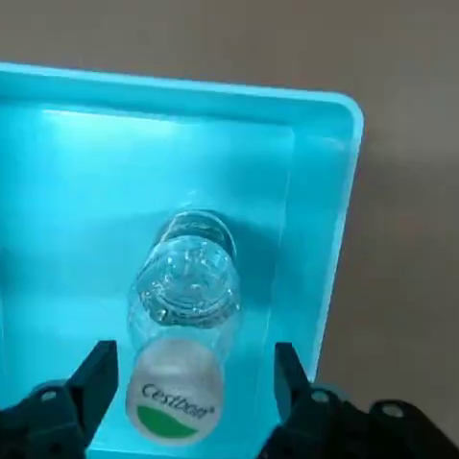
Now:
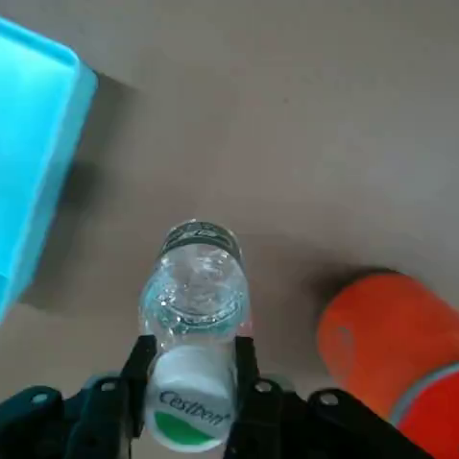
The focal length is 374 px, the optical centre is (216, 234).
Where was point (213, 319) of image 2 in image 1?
moved
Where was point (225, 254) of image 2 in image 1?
moved
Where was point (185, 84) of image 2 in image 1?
[454, 93]
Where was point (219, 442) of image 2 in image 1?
moved
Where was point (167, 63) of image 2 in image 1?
[417, 70]
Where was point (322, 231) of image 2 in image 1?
out of view
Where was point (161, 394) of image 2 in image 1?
moved
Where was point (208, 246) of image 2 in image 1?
moved
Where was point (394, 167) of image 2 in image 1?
out of view
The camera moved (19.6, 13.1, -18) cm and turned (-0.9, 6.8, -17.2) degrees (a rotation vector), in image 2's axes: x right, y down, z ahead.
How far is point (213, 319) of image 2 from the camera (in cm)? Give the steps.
Match in image 1: it moved, so can't triangulate
Estimated depth ≈ 16.5 cm
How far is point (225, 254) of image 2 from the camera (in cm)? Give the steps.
Match in image 1: it moved, so can't triangulate
Estimated depth ≈ 19.4 cm
